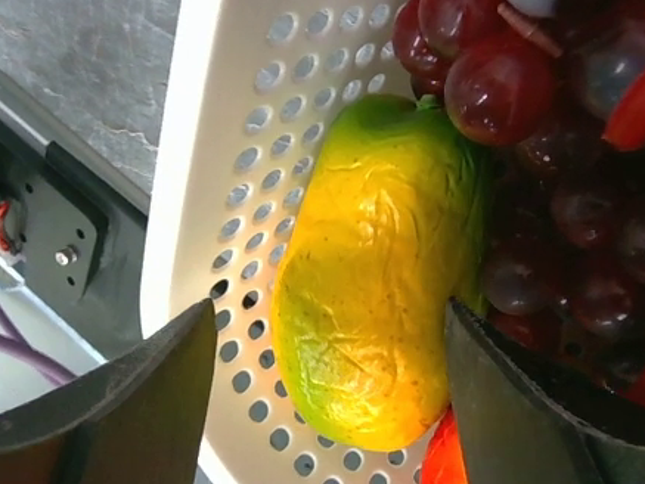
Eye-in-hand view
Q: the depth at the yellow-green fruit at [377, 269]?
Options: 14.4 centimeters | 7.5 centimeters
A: 14.4 centimeters
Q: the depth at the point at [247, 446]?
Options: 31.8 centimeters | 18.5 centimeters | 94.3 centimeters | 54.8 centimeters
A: 18.5 centimeters
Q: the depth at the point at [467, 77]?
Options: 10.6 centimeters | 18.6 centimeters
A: 10.6 centimeters
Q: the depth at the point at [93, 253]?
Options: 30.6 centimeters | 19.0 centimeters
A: 30.6 centimeters
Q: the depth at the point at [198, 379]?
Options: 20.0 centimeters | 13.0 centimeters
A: 13.0 centimeters
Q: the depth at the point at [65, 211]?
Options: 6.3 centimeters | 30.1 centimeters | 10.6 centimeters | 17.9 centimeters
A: 30.1 centimeters
